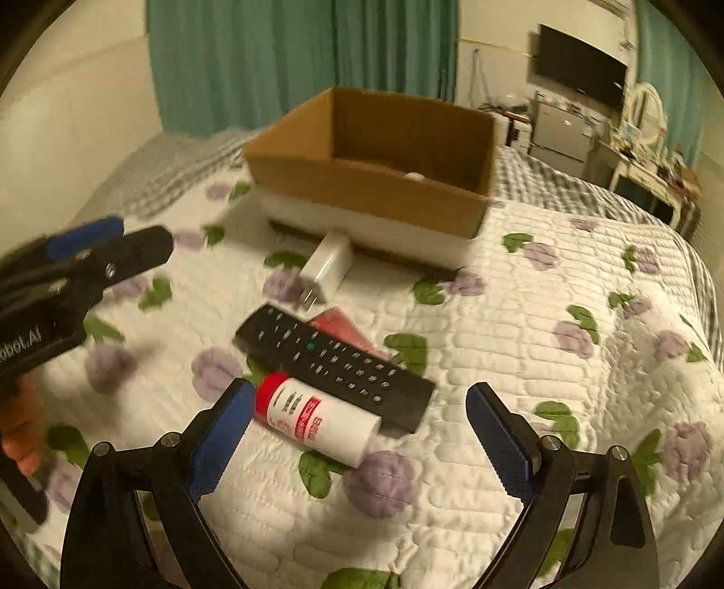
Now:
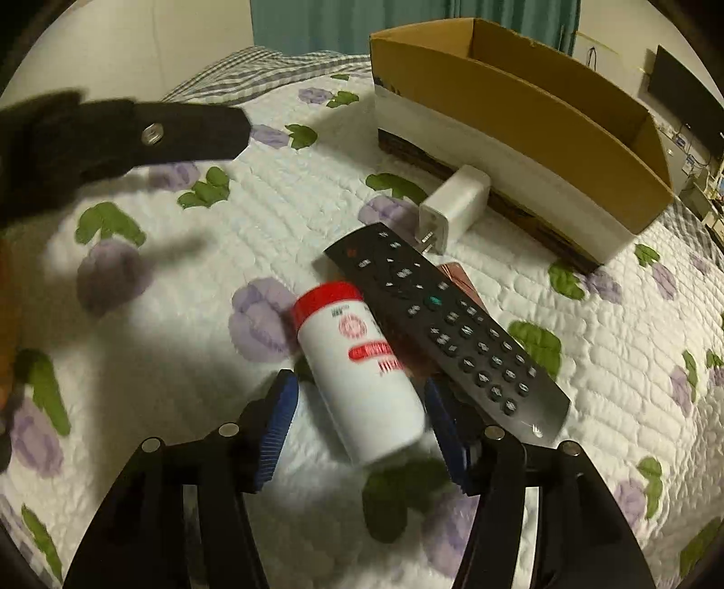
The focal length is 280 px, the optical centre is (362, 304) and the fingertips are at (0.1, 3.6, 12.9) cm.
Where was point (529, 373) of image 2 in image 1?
[389, 374]
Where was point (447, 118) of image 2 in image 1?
[308, 203]
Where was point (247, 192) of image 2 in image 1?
[183, 291]
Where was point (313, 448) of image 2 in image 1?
[263, 445]
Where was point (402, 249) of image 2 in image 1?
[284, 318]
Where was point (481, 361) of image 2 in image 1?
[349, 375]
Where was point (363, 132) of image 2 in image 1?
[258, 218]
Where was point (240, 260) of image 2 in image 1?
[190, 340]
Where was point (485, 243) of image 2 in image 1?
[358, 284]
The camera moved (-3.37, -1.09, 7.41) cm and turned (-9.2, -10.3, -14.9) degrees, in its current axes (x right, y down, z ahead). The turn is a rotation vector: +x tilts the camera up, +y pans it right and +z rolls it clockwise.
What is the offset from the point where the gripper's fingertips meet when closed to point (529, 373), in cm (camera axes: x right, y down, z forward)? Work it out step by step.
In image 1: (389, 374)
Lens distortion: too large to triangulate
Depth by eye ≈ 11.1 cm
Right of the camera ≈ 7.8 cm
Down from the camera ≈ 3.2 cm
From the fingertips = (right, down, depth) − fingertips = (7.8, 3.2, 11.1) − (0.1, 3.6, 12.9) = (7.7, -0.4, -1.8) cm
Between the fingers? no
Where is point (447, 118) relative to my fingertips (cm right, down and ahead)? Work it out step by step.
In image 1: (308, 203)
Lens distortion: too large to triangulate
Depth by eye ≈ 14.9 cm
Right of the camera ≈ 5.6 cm
Down from the camera ≈ -12.3 cm
From the fingertips = (right, down, depth) − fingertips = (5.6, -12.3, 14.9) − (0.1, 3.6, 12.9) = (5.5, -15.9, 2.0) cm
Between the fingers? no
